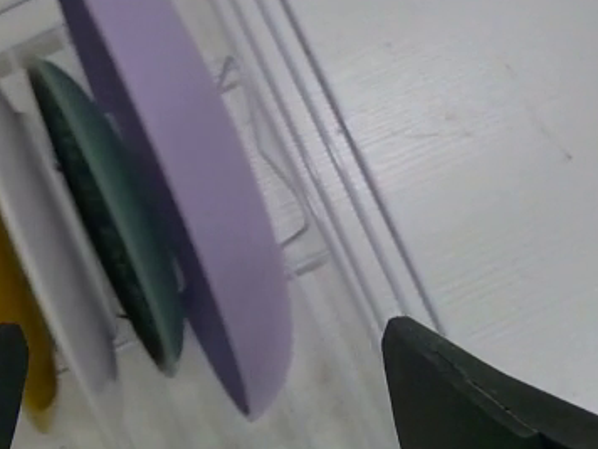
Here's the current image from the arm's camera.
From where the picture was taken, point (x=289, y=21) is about 37.0cm away.
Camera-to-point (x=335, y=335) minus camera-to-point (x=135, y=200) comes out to 13.9cm.
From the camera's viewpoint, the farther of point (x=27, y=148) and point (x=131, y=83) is point (x=27, y=148).
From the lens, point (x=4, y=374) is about 12.8cm away.
